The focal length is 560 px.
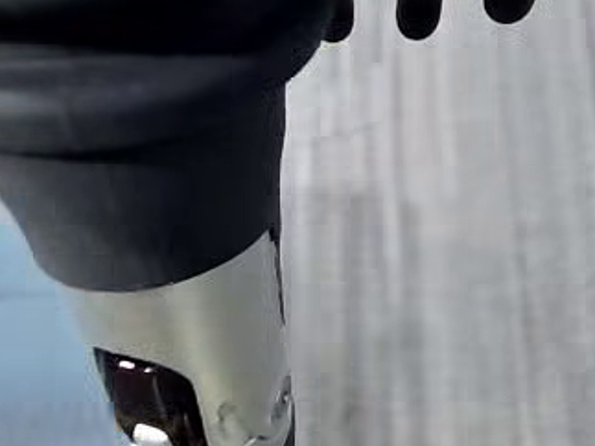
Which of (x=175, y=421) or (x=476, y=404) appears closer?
(x=175, y=421)

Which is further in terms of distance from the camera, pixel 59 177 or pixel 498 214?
pixel 498 214

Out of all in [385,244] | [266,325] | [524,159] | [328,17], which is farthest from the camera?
[385,244]

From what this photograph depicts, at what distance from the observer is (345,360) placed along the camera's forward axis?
2.662 feet

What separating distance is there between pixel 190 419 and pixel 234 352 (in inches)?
0.77

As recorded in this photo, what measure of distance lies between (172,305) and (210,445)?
4.6cm

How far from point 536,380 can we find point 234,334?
60.3 cm

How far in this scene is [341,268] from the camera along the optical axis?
836mm

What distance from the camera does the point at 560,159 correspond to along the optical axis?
0.61 metres

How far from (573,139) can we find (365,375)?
16.11 inches

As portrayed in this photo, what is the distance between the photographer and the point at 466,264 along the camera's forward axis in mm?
685

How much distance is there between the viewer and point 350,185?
0.84 metres

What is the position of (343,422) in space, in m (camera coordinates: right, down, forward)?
(0.065, 0.271, 0.802)

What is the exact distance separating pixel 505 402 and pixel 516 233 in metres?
0.19

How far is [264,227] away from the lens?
0.08 m

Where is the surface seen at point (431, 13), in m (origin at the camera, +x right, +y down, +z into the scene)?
(0.039, -0.061, 0.155)

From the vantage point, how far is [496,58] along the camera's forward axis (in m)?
0.68

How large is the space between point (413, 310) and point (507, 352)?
13.5 centimetres

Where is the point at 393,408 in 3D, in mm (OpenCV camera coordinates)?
(125, 235, 745)

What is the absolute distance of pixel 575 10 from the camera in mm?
610

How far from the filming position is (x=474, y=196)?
2.252 ft

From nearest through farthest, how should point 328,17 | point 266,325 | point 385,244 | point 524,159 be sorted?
point 328,17 < point 266,325 < point 524,159 < point 385,244

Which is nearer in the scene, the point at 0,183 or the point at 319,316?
the point at 0,183
